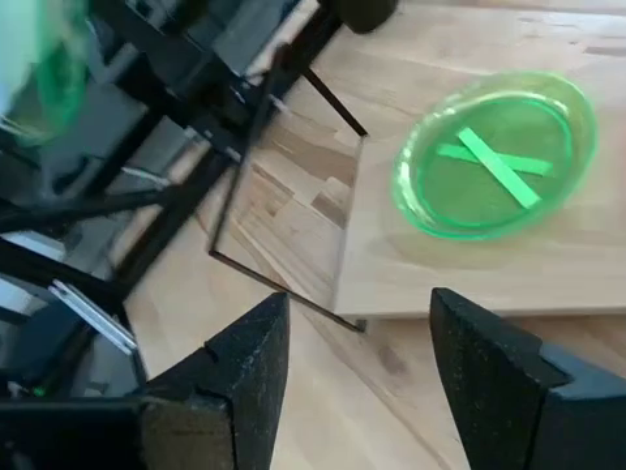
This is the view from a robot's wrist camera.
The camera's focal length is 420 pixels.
- Of pixel <561, 191> and pixel <419, 321>, which has the smaller depth?
- Pixel <561, 191>
- What is the depth separation between pixel <534, 398> and pixel <347, 424>, the farther of the two? (in centimetres) No need to be exact. Spell it out.
- Thirty centimetres
- Distance from camera to pixel <497, 389>: does it exceed 10 centimetres? Yes or no?
- No
- how much deeper in the frame is pixel <238, 311> than pixel <438, 193>
(in centimetres) No need to be exact. Spell it out.
- Sixteen centimetres
